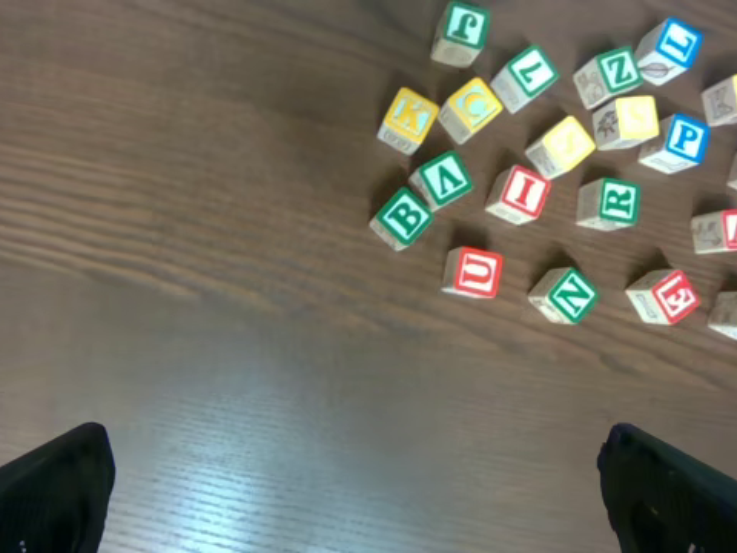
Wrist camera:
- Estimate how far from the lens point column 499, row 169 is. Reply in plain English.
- I'd estimate 380 millimetres.
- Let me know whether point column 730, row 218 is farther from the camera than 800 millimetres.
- No
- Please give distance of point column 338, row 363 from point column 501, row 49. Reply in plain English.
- Approximately 268 millimetres.
